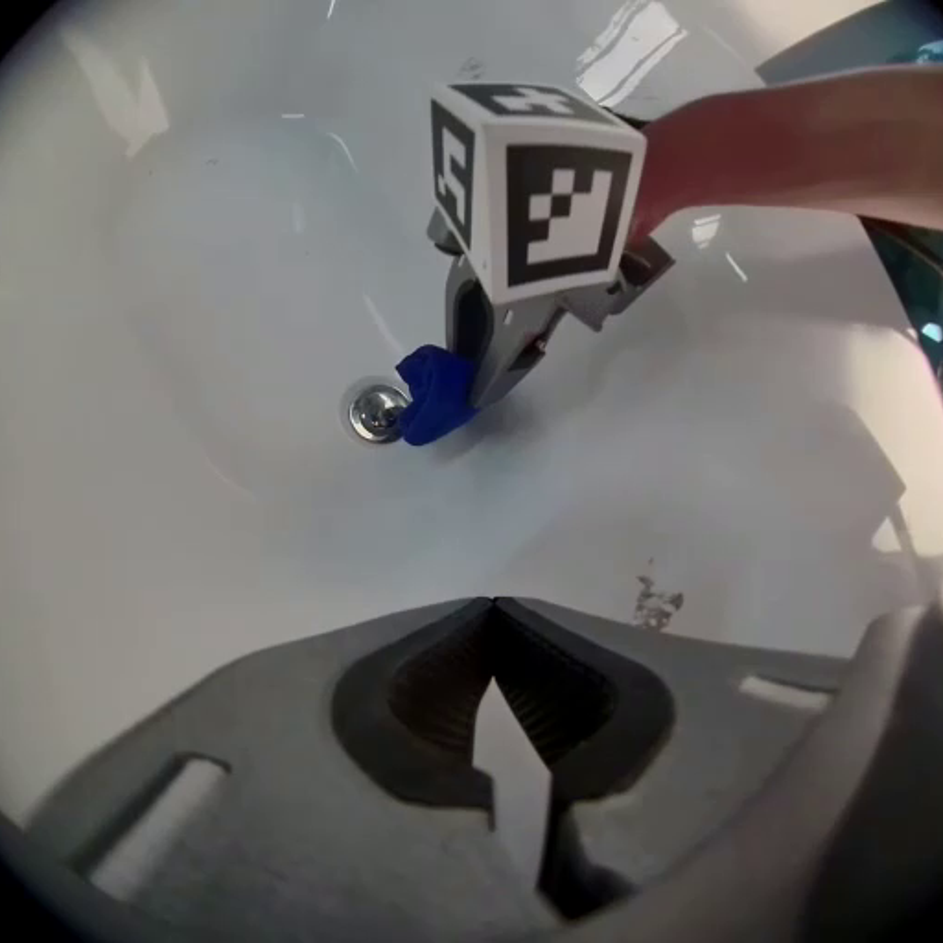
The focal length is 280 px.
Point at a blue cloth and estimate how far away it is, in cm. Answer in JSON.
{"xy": [435, 374], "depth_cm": 19.6}
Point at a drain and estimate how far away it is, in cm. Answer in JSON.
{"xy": [374, 411], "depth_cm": 27.7}
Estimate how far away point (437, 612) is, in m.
0.089
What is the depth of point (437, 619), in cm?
8.2
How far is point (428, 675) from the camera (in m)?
0.063
